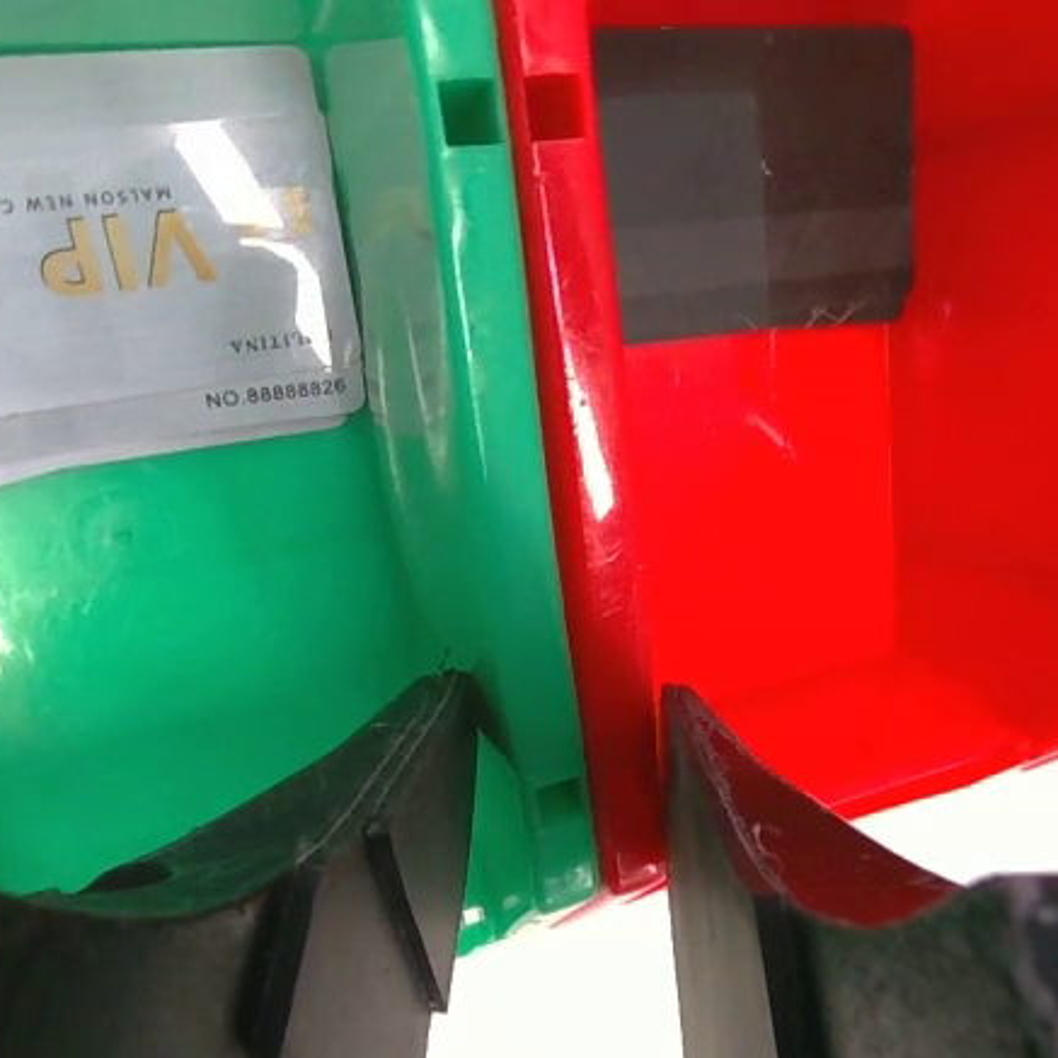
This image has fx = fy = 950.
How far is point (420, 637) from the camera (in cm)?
18.4
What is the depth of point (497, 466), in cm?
12.1
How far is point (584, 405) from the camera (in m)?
0.121
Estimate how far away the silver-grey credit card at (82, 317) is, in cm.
15.1
